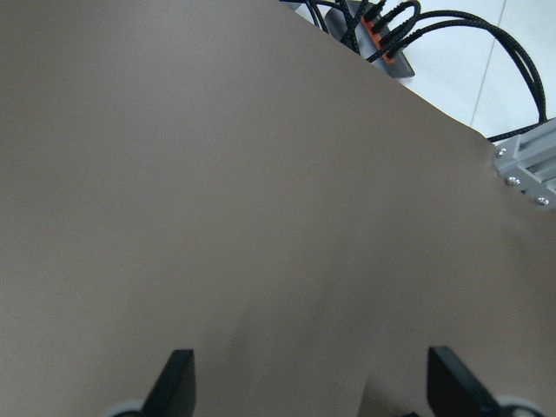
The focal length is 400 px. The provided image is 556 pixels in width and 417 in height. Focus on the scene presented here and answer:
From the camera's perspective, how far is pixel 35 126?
0.756 feet

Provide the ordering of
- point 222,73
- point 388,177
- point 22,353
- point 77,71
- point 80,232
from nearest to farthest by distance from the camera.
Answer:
point 22,353, point 80,232, point 77,71, point 222,73, point 388,177

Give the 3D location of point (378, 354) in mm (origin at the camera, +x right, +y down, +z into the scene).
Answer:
(63, 92, 257)

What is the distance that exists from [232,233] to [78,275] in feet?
0.290

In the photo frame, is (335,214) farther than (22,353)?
Yes

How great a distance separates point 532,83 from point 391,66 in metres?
0.131

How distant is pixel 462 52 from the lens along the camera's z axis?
501 millimetres

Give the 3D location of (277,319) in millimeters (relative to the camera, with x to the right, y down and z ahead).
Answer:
(-1, 65, 243)

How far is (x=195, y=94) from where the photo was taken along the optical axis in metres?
0.271

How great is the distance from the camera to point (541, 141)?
311 millimetres

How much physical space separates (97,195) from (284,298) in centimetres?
12.5

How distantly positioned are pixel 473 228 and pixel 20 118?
1.065ft

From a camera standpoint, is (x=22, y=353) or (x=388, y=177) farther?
(x=388, y=177)

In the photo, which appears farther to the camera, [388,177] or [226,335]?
[388,177]

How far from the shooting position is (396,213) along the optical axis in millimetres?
302

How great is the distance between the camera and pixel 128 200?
0.774ft

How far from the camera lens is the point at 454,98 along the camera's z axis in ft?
1.547

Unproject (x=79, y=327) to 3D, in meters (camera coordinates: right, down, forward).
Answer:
(-0.101, 0.059, 0.205)

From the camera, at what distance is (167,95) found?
26.4 centimetres

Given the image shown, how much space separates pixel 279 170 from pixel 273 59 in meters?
0.088

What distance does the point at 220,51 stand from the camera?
0.287m

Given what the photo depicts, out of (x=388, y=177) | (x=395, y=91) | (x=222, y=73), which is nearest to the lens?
(x=222, y=73)

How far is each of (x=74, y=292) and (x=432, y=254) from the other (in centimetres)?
24.0
